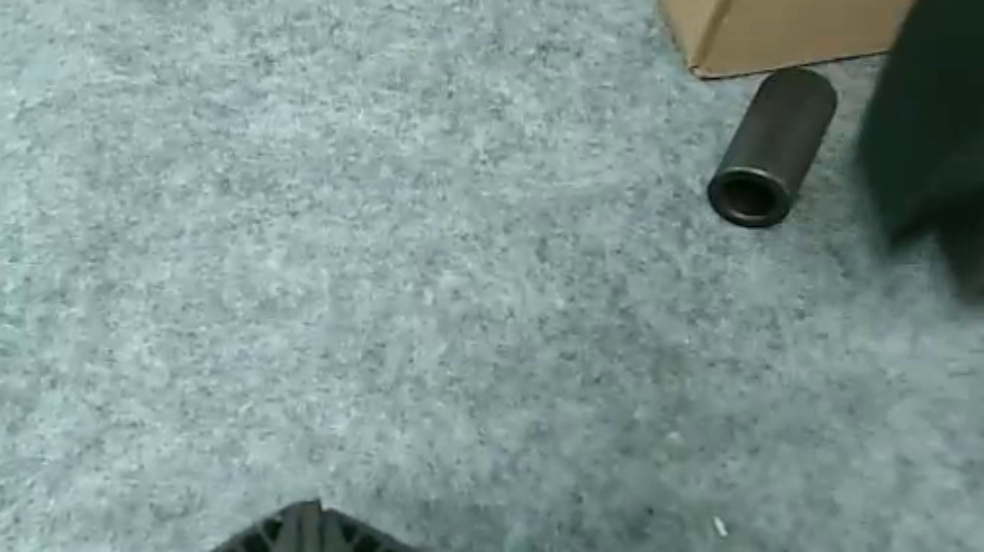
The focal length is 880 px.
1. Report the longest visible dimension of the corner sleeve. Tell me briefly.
39 millimetres, roughly.
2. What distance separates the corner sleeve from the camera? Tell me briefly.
Roughly 193 millimetres.
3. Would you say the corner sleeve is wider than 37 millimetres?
no
